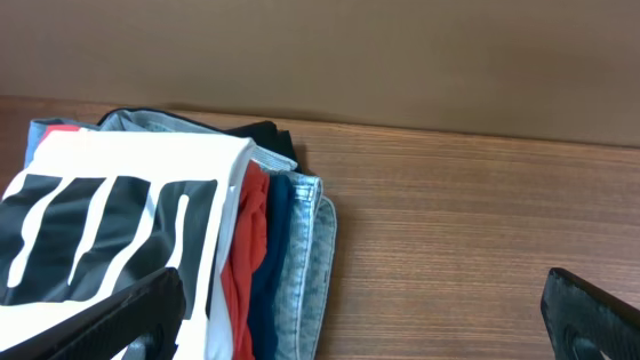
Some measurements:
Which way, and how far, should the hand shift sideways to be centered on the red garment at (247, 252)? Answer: left 8.3 centimeters
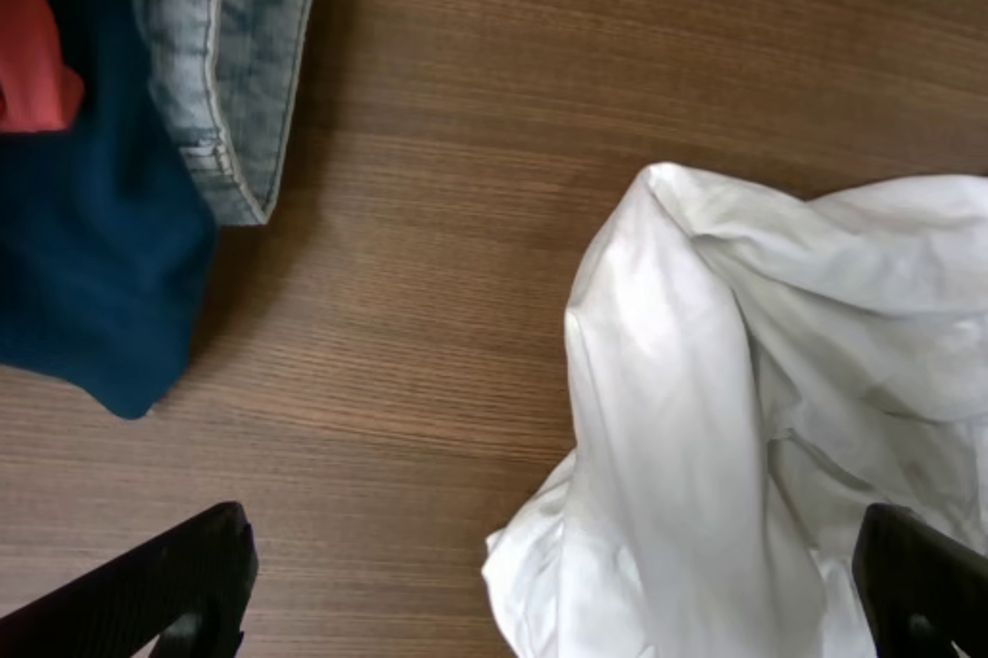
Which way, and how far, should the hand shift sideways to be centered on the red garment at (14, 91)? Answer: left 15.0 centimeters
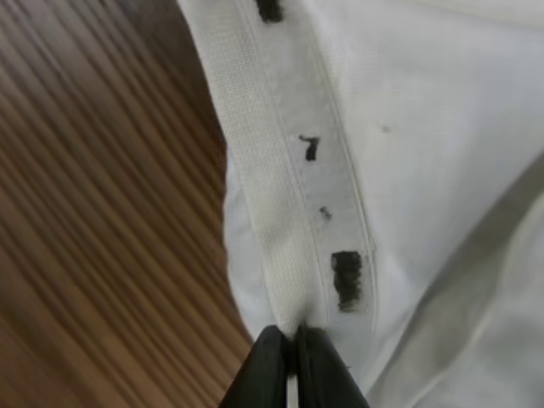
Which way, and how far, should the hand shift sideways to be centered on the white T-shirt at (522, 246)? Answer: right 6.3 centimeters
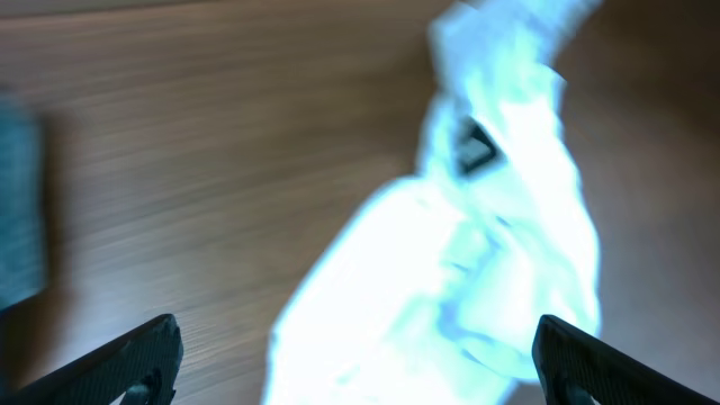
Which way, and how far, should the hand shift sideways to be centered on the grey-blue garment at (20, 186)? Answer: left 28.7 centimeters
